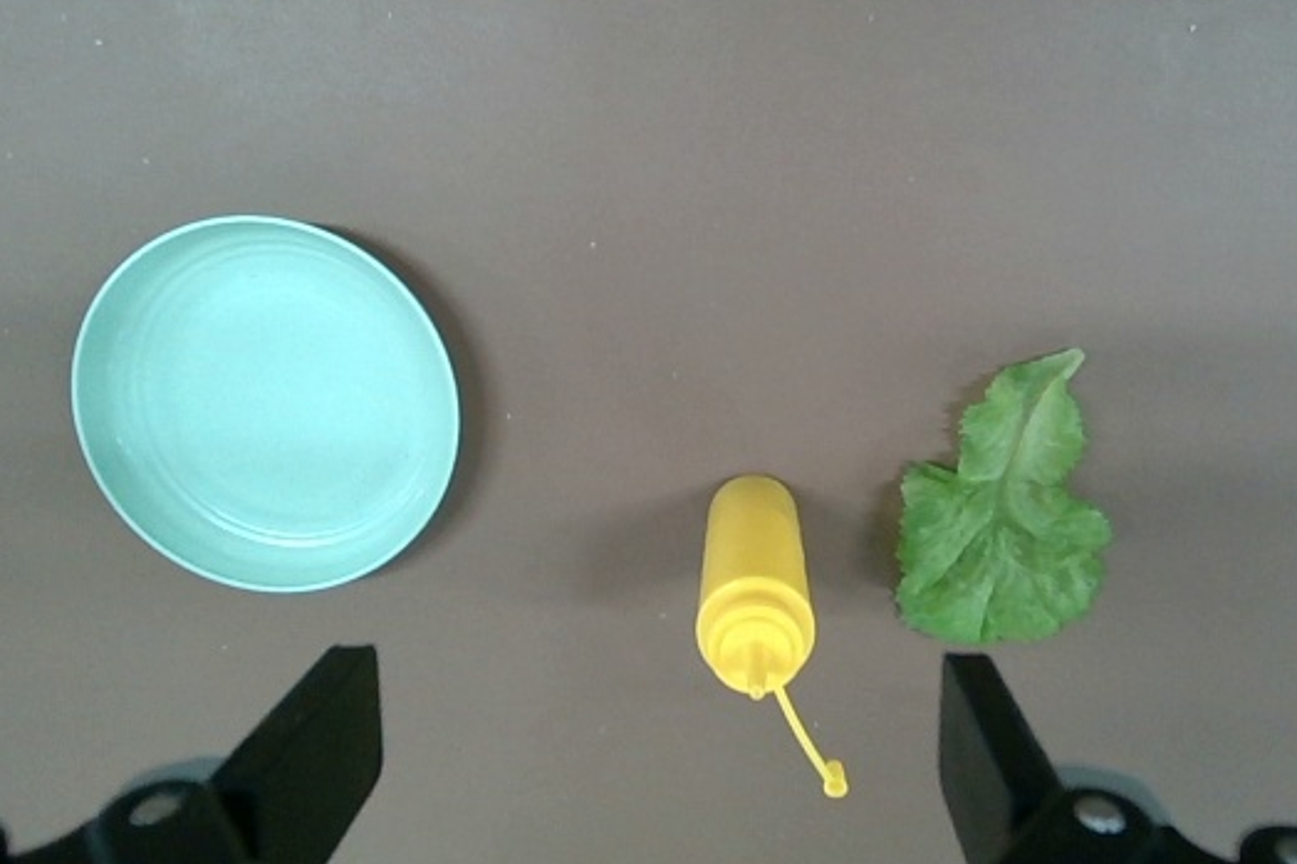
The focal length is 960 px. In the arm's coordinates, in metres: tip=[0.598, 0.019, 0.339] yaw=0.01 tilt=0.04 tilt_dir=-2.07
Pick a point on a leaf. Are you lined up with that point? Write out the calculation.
Leaf: at (1008, 516)
Where the gripper would land: (717, 341)
Error right in the picture ≈ 0.151 m
Error up in the picture ≈ -0.092 m
Picture right, in the arm's axes = (cos(yaw), sin(yaw)) = (cos(0.01), sin(0.01)) = (1.000, 0.010)
Picture up, in the arm's axes = (-sin(yaw), cos(yaw)) = (-0.010, 1.000)
Move = error right * picture right + error up * picture up = 0.151 * (1.000, 0.010) + (-0.092) * (-0.010, 1.000) = (0.152, -0.090) m
Goal = tip + move = (0.598, 0.019) + (0.152, -0.090) = (0.750, -0.071) m
Distance to move = sqrt(0.152^2 + (-0.090)^2) = 0.177 m
Lined up (within 0.02 m)? 0.177 >= 0.02, so no
